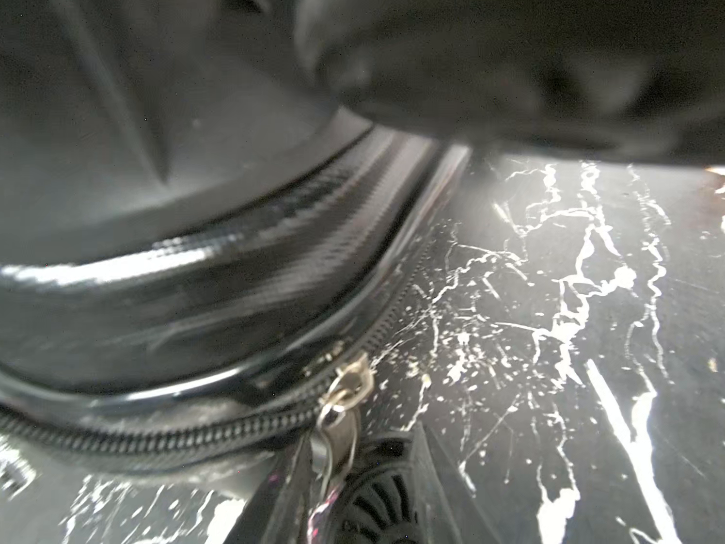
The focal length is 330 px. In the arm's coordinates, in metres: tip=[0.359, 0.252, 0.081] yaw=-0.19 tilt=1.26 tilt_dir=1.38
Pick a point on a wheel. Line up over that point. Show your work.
Wheel: pixel (380, 506)
Going straight down, the gripper lands at: (364, 498)
Gap right in the picture: about 0.003 m
Gap up in the picture: about -0.019 m
Picture right, in the arm's axes = (cos(yaw), sin(yaw)) = (cos(-0.19), sin(-0.19)) = (0.982, -0.189)
Picture up, in the arm's axes = (-sin(yaw), cos(yaw)) = (0.189, 0.982)
Move = gap right * picture right + gap up * picture up = 0.003 * (0.982, -0.189) + (-0.019) * (0.189, 0.982) = (-0.001, -0.019) m
Target = tip + move = (0.359, 0.252) + (-0.001, -0.019) = (0.358, 0.233) m
Distance to move = sqrt((-0.001)^2 + (-0.019)^2) = 0.019 m
Already lined up (within 0.02 m)? 0.019 < 0.02, so yes
